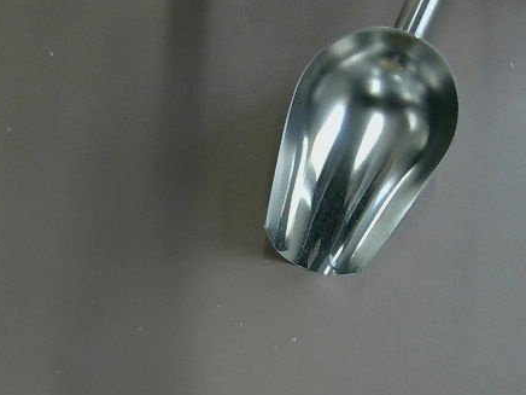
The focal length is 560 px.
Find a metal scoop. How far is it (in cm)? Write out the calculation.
Pixel: (372, 117)
Edges: (291, 103), (446, 149)
Span in the image = √((446 - 291)² + (149 - 103)²) = 162 px
Real span ≈ 9.6 cm
Depth = focal length × real span / span in the image = 560 × 9.6 / 162 = 33.2 cm
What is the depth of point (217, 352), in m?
0.368
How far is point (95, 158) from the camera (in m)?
0.368
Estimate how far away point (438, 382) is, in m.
0.366
